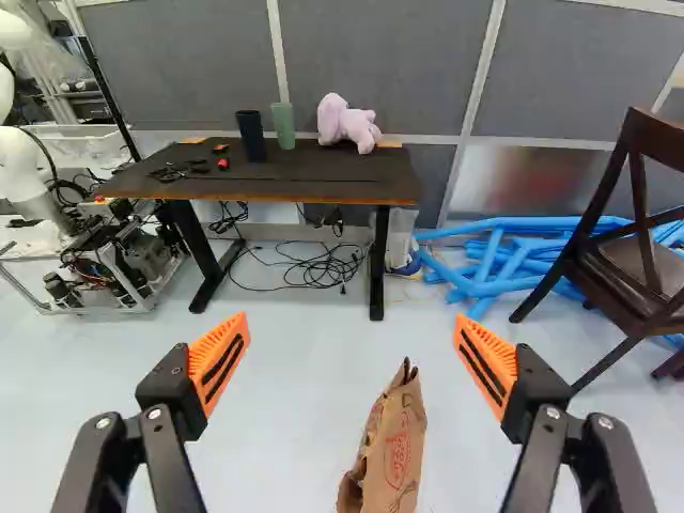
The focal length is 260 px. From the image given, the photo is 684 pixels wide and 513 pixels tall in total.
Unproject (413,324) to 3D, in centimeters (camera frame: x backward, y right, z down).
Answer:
(-122.9, 28.9, 27.7)

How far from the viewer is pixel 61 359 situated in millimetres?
1078

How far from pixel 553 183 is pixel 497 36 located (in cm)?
79.3

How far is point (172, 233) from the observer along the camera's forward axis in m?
1.420

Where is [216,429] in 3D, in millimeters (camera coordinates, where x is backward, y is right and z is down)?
(-890, -479, 570)

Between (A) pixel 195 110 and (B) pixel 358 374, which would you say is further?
(A) pixel 195 110

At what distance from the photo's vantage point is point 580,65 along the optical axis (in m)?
1.071

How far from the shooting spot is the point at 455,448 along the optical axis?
0.851m

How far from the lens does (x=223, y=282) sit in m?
1.435

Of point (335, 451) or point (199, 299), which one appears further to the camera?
point (199, 299)

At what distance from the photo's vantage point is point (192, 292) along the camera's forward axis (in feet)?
4.519

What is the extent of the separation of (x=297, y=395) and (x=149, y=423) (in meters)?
0.987

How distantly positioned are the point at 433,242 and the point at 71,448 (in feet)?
6.114

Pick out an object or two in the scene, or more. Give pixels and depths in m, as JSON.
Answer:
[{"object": "dark cup", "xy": [252, 137], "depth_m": 0.967}, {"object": "black-topped table", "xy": [289, 190], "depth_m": 0.855}, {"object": "pink plush toy", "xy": [347, 123], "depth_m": 1.103}, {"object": "green cup", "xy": [282, 125], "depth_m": 1.082}, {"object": "bag", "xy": [394, 453], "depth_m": 0.668}]

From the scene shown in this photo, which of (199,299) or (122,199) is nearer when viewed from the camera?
(122,199)

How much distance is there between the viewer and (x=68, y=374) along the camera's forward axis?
3.378 ft

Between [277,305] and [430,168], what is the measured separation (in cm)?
109.3

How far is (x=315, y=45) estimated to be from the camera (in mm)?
1085
